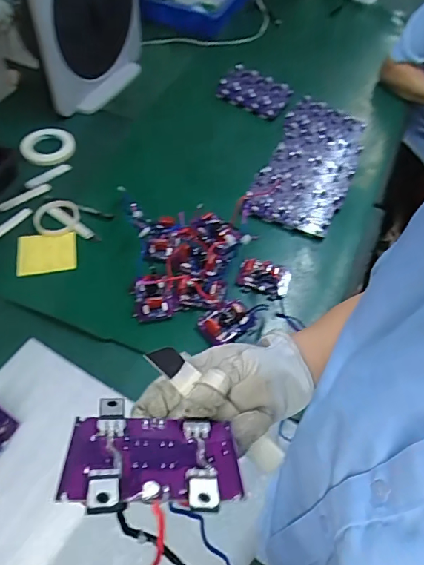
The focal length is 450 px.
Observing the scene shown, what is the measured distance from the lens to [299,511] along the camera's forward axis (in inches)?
13.54

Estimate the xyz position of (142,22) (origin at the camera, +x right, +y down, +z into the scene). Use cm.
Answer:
(-20.6, -77.3, 132.8)

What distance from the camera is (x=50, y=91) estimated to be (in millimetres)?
1178

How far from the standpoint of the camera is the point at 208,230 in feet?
3.080

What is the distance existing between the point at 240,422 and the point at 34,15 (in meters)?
1.030

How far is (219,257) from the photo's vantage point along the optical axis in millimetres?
883

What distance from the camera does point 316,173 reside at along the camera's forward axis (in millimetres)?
1032

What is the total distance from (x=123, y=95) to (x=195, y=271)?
2.230 ft

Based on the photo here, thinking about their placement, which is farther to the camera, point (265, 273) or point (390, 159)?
point (390, 159)

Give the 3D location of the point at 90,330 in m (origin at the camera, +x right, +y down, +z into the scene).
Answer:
(-0.219, 0.086, 0.802)

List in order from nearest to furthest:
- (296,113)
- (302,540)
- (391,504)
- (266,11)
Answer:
(391,504), (302,540), (296,113), (266,11)

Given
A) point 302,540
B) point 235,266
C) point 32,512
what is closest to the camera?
point 302,540

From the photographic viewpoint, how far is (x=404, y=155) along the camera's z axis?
1491mm

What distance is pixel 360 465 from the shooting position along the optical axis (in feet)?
0.911

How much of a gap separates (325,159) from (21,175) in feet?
2.294

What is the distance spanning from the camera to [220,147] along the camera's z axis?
1.196 meters

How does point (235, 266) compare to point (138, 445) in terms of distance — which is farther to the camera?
point (235, 266)

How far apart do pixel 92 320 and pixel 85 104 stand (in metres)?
0.702

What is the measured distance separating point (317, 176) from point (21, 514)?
863 millimetres

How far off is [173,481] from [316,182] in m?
0.887

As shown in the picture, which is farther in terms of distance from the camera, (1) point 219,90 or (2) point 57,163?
(1) point 219,90

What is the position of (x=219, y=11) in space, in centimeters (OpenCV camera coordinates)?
(2.3, -88.4, 145.7)

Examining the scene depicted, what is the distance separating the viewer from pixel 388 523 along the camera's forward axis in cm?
24.1
